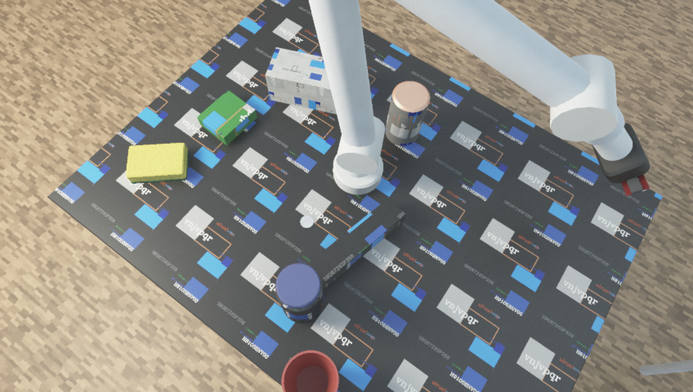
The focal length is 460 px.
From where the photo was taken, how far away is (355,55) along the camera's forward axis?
55.8cm

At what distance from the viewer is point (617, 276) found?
80.7cm

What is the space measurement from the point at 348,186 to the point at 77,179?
0.50 metres

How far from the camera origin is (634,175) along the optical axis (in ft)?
2.07

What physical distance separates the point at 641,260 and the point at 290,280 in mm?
1468

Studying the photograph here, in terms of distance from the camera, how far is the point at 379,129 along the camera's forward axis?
2.501ft

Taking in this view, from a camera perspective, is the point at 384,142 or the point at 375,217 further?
the point at 384,142

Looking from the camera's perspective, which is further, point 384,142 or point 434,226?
point 384,142

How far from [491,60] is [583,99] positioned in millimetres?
116

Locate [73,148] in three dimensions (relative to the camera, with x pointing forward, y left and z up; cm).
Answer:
(172.0, 101.3, 17.8)

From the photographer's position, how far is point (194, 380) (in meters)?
1.41

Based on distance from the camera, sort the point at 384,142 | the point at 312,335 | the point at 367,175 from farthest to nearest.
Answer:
the point at 384,142 → the point at 367,175 → the point at 312,335

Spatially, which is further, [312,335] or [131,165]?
[131,165]

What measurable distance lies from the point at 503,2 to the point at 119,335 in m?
2.04

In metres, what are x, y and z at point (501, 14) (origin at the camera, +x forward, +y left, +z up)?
(0.472, -0.158, 0.186)

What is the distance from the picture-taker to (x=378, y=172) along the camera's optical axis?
2.743 feet

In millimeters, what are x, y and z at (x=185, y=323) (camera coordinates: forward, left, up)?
(1474, 514, -407)

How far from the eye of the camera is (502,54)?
1.601 ft

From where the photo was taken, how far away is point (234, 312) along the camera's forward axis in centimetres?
76.0

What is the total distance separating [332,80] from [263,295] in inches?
14.92

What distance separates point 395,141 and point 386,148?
0.02 m

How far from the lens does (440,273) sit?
798 millimetres

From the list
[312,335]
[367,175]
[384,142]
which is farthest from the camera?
[384,142]
